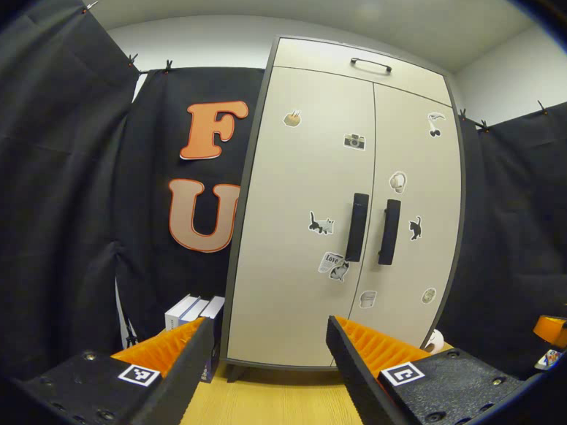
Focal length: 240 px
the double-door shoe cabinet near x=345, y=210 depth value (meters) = 0.48
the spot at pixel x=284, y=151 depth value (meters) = 0.48
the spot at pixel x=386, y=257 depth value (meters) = 0.45
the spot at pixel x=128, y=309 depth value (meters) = 0.89
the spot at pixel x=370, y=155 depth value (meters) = 0.48
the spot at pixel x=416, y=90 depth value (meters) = 0.50
